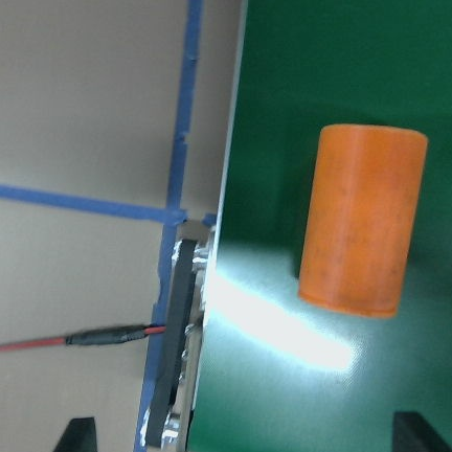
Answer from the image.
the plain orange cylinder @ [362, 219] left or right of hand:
right
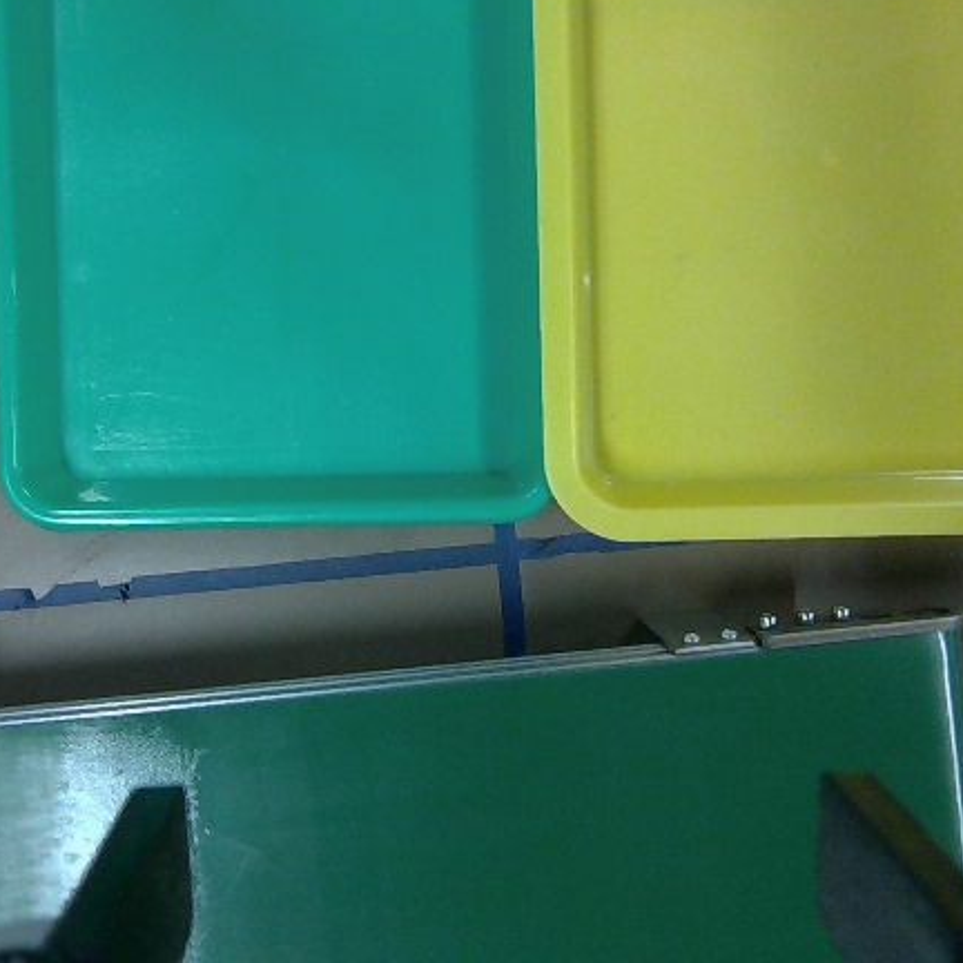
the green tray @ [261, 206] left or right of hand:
left
